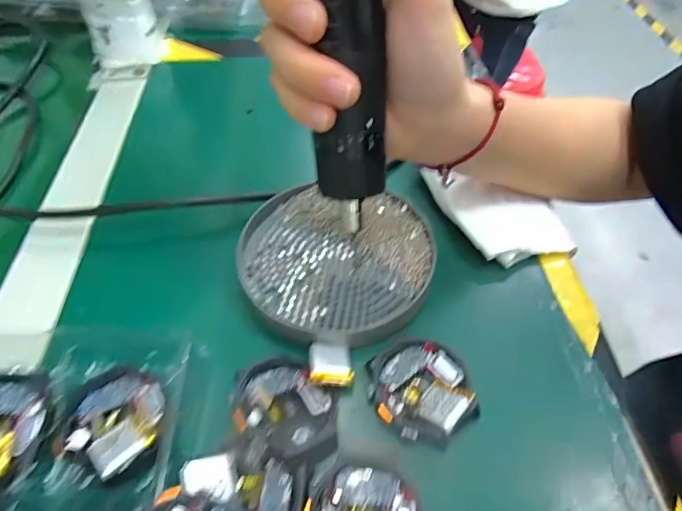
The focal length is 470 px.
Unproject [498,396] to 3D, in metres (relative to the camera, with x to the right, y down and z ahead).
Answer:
(0.110, 0.099, 0.328)

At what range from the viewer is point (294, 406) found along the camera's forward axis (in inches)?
8.96

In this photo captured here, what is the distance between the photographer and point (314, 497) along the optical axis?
0.665ft

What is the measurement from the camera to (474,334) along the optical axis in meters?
0.336

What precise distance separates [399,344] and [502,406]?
5.01 inches

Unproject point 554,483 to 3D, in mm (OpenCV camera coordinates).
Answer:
(136, 146, 300)

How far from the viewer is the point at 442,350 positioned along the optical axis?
247 millimetres

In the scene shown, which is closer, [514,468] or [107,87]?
[514,468]

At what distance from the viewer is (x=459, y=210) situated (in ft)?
0.992

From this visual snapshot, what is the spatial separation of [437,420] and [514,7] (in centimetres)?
75.9

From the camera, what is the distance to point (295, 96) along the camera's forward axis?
19.7 centimetres

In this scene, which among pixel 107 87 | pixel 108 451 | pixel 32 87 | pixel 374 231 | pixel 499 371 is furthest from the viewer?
pixel 32 87

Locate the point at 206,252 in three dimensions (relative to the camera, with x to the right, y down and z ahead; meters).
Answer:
(-0.096, -0.002, 0.334)

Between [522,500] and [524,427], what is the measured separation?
45 mm

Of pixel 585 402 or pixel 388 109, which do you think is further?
pixel 585 402

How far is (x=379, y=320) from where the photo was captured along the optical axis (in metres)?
0.258

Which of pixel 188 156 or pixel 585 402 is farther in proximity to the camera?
pixel 188 156

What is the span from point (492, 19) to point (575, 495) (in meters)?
0.730

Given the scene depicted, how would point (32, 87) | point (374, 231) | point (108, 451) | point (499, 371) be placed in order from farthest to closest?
1. point (32, 87)
2. point (499, 371)
3. point (374, 231)
4. point (108, 451)

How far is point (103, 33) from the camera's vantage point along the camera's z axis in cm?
41.7

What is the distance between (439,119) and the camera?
0.215 meters

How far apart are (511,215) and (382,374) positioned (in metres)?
0.142

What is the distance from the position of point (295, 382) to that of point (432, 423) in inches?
2.71
